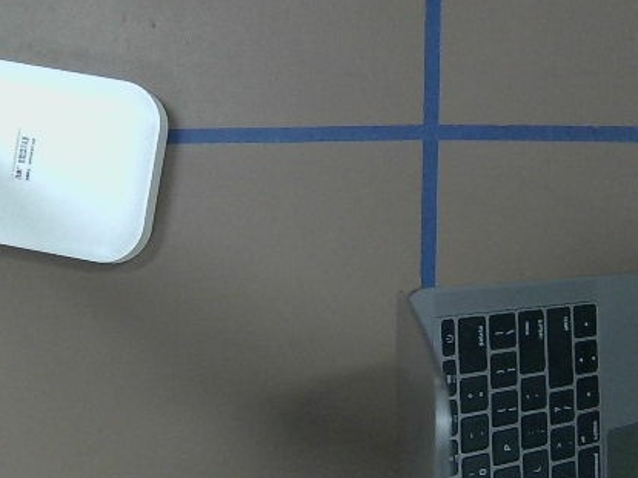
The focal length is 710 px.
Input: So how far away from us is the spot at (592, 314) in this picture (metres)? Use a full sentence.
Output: In camera coordinates, the spot at (592, 314) has a depth of 0.403 metres.
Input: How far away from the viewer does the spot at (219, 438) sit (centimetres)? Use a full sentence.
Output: The estimated depth of the spot at (219, 438) from the camera is 47.5 centimetres.
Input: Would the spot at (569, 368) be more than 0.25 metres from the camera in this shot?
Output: Yes.
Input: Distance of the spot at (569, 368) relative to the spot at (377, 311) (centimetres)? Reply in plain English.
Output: Straight-line distance, the spot at (377, 311) to the spot at (569, 368): 12.7 centimetres.
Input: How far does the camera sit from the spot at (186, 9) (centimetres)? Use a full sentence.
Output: From the viewpoint of this photo, the spot at (186, 9) is 49.6 centimetres away.
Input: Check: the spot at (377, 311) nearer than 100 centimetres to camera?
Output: Yes.
